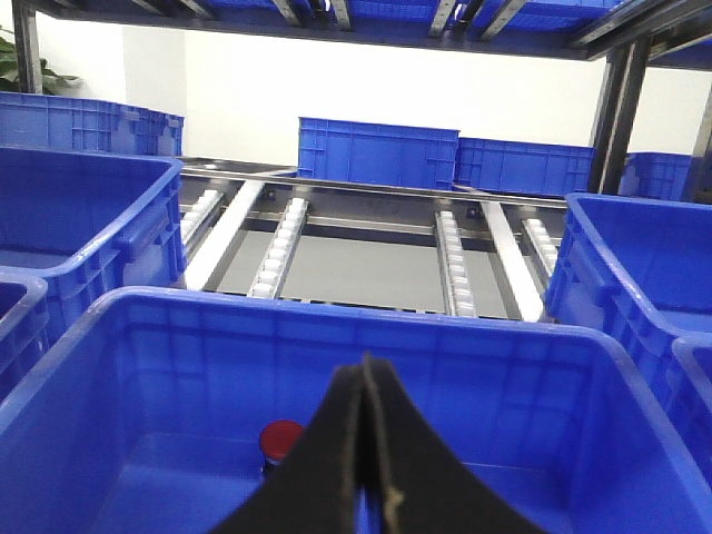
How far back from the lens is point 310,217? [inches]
44.7 in

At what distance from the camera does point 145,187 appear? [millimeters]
770 mm

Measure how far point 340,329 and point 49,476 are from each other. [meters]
0.233 m

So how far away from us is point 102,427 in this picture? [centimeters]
45.6 cm

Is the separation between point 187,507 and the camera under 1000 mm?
Yes

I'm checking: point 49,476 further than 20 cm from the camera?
Yes

